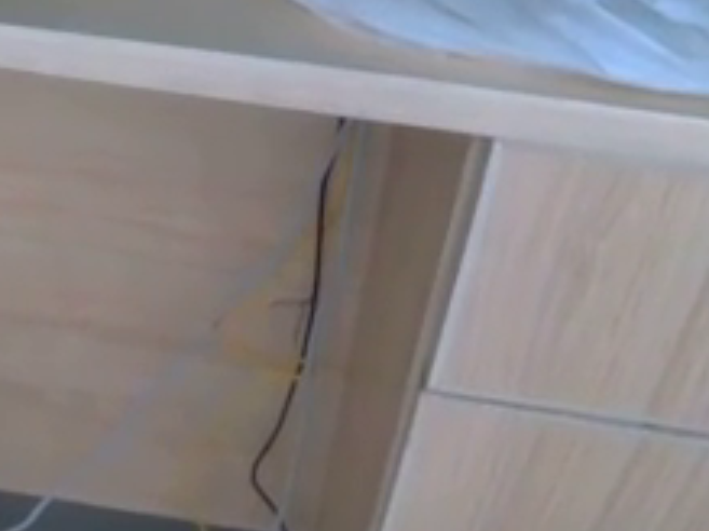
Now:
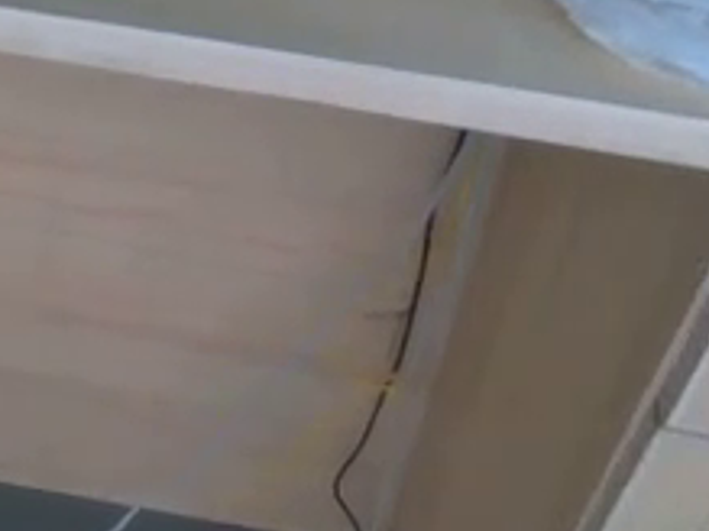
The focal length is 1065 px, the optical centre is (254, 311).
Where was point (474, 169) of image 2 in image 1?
[353, 150]
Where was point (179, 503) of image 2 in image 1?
[109, 497]
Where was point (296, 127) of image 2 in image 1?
[180, 117]
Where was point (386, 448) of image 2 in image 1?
[304, 437]
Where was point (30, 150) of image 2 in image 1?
out of view
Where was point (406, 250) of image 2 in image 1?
[300, 237]
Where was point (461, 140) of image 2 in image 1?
[341, 125]
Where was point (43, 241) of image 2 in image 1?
out of view
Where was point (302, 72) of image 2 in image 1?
out of view
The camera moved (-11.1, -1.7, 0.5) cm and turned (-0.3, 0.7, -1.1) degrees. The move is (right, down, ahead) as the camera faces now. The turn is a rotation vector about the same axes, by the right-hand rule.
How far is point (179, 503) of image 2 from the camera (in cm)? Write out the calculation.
In image 1: (109, 497)
Lens distortion: small
Corrected for the turn = (109, 497) rotated by (0.3, -0.7, 1.1) degrees = (92, 489)
Disparity in x = 92 - 179 = -87 px
Pixels from centre = 92 - 254 = -162 px
Depth = (focal length * move right - pixels from centre * move ahead) / disparity = (1065 * (-11.1) - (-162) * 0.5) / (-87) = (-11821.5 - (-81)) / (-87) = -11740.5 / (-87) = 134.9 cm
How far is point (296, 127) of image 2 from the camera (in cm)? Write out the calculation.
In image 1: (180, 117)
Lens distortion: small
Corrected for the turn = (180, 117) rotated by (0.3, -0.7, 1.1) degrees = (171, 110)
Disparity in x = 171 - 296 = -125 px
Pixels from centre = 171 - 254 = -83 px
Depth = (focal length * move right - pixels from centre * move ahead) / disparity = (1065 * (-11.1) - (-83) * 0.5) / (-125) = (-11821.5 - (-41.5)) / (-125) = -11780 / (-125) = 94.2 cm
